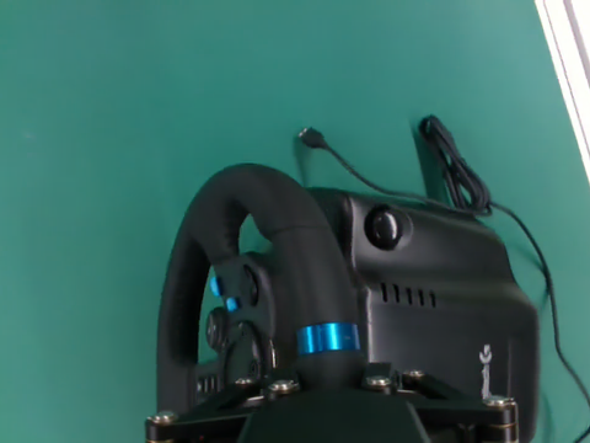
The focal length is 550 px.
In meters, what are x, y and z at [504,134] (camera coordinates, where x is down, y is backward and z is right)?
(-0.083, -0.520, 0.200)

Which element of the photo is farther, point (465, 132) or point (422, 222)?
point (465, 132)

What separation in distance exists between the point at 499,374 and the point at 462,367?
0.124ft

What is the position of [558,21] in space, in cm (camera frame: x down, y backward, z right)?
(-19.3, -52.4, 25.4)

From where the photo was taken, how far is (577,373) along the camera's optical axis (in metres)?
0.499

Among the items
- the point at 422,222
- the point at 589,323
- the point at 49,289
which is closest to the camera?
the point at 422,222

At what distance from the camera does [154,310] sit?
54.5 cm

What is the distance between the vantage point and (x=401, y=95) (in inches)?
20.98

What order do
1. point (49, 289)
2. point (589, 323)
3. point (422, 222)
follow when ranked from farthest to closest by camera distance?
1. point (49, 289)
2. point (589, 323)
3. point (422, 222)

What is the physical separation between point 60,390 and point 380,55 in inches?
17.53

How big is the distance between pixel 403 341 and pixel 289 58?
0.307 m

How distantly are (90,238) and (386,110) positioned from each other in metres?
0.313

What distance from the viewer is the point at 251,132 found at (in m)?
0.547

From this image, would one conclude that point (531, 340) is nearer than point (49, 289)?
Yes

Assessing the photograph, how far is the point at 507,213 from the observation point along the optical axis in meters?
0.480

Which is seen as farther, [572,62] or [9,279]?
[9,279]

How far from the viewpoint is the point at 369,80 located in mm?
537

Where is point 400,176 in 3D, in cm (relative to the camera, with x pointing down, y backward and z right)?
(-4.3, -52.7, 10.1)

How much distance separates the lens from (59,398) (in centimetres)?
55.0

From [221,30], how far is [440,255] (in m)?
0.315

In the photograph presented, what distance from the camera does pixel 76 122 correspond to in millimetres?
568

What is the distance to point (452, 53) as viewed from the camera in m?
0.530

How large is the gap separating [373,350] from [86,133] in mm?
367
